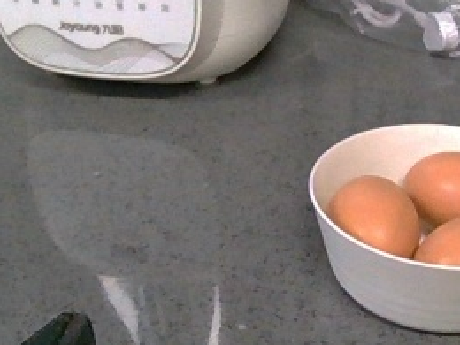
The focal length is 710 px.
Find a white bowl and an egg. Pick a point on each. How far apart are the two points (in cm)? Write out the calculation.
White bowl: pixel (416, 294), depth: about 28.1 cm
Egg: pixel (372, 209), depth: about 30.7 cm
Difference in the image plane: about 3.6 cm
Depth difference = 30.7 - 28.1 = 2.6 cm
Total distance = sqrt(difference in the image plane^2 + depth difference^2) = sqrt(3.6^2 + 2.6^2) = 4.4 cm
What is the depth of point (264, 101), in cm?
49.7
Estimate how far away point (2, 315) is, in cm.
30.6
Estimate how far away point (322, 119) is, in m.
0.476
